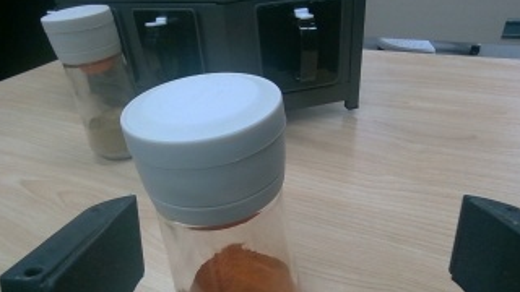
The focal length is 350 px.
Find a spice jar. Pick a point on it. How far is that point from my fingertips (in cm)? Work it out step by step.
Where the fingertips would meet: pixel (293, 207), depth ≈ 11.2 cm
Spice jar: pixel (80, 31), depth ≈ 30.3 cm
Ahead = object depth − fingertip depth = 30.3 − 11.2 = 19.1 cm
Right of the fingertips ≈ -16.9 cm
Down from the fingertips ≈ -14.1 cm
Straight-line distance = √(ahead² + right² + down²) = √(19.1² + (-16.9)² + (-14.1)²) = 29.1 cm
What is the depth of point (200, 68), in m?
0.350
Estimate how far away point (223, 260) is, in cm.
14.8
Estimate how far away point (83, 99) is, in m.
0.335
